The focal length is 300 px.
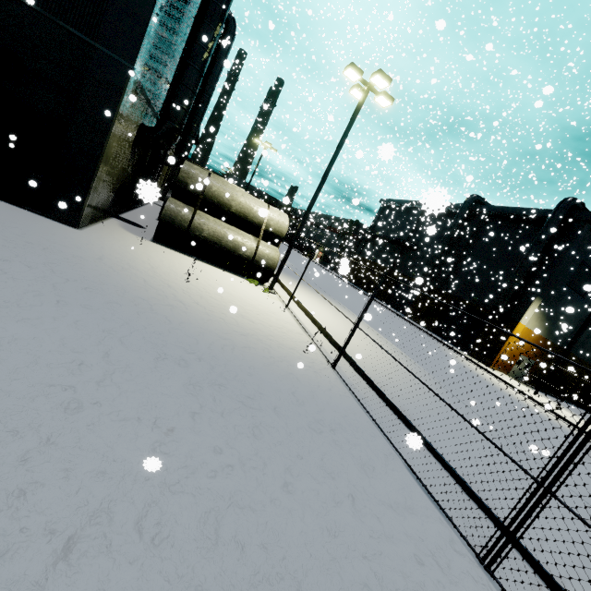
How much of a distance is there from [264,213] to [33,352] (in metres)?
3.92

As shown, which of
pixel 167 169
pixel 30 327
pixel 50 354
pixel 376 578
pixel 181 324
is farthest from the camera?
pixel 167 169

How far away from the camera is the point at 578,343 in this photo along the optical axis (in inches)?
1225

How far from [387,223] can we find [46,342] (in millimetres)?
51507

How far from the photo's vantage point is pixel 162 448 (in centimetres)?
342

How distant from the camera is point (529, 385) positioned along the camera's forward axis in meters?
31.0

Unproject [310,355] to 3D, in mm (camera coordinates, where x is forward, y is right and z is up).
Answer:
(8617, 444, -1764)

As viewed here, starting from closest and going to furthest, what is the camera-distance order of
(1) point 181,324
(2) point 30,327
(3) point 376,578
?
1. (3) point 376,578
2. (2) point 30,327
3. (1) point 181,324

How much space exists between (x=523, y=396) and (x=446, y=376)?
11.8 metres

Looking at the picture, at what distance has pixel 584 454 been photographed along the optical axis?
3.60 m

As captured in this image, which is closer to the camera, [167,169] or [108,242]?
[108,242]

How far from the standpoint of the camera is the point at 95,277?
6.77 meters

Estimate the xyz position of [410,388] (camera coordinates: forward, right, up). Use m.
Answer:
(9.76, 3.80, -3.06)

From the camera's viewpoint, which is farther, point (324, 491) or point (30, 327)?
point (30, 327)

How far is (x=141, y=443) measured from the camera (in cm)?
335

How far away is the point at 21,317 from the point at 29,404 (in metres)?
1.90

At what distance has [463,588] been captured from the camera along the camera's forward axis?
11.7 ft

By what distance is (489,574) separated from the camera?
13.0ft

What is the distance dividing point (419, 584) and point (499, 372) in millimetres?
30915

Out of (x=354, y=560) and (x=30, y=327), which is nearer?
(x=354, y=560)

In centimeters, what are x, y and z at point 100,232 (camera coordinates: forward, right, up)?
(1025, -677, 219)

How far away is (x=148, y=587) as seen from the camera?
2238 mm

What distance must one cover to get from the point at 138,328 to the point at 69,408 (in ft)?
7.82
